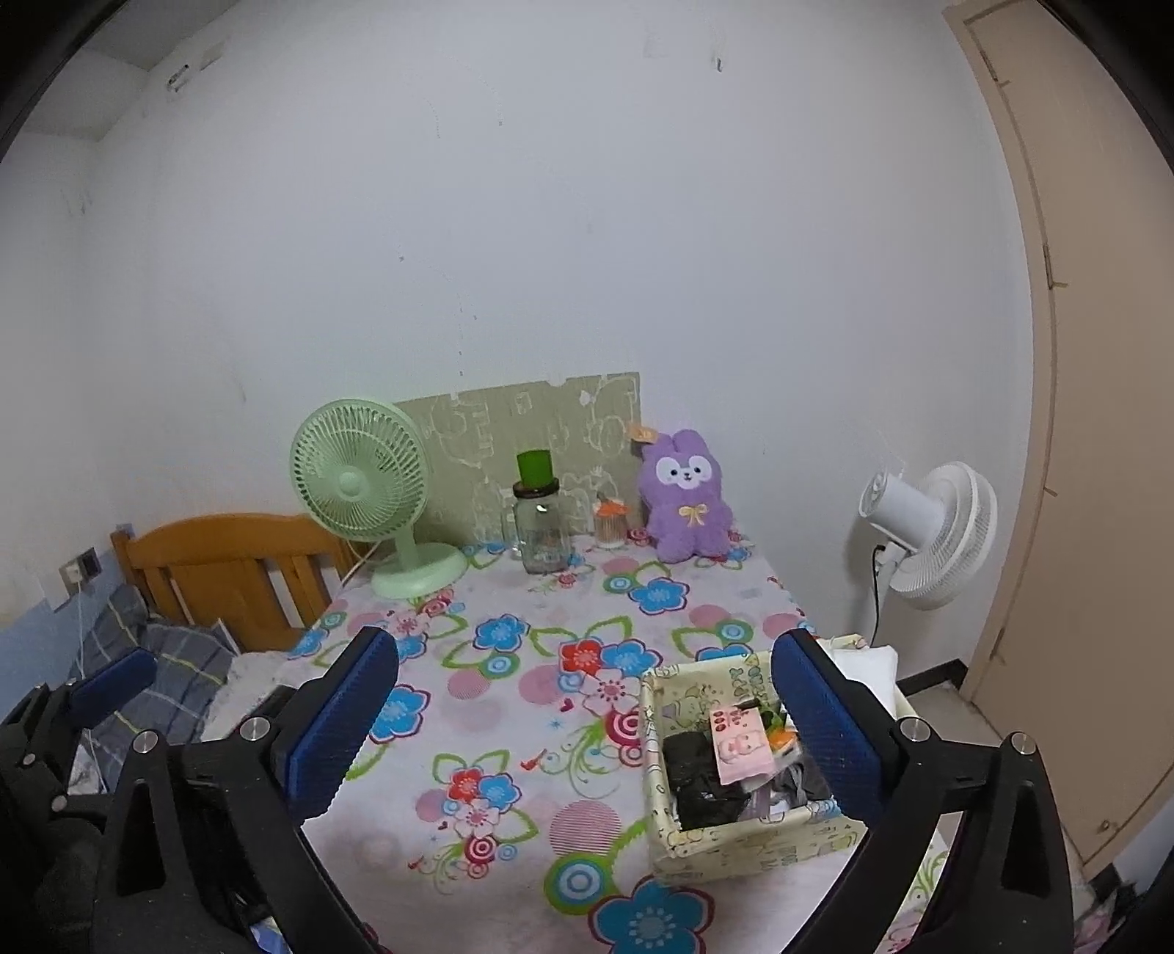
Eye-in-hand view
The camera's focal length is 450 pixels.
[request] Would a 7.6 inches slot accommodate the purple plush rabbit widthwise?
[reply] Yes
[request] Estimate how far from the lens the white fan at (939, 525) is. Use inches.
[reply] 24.5 inches
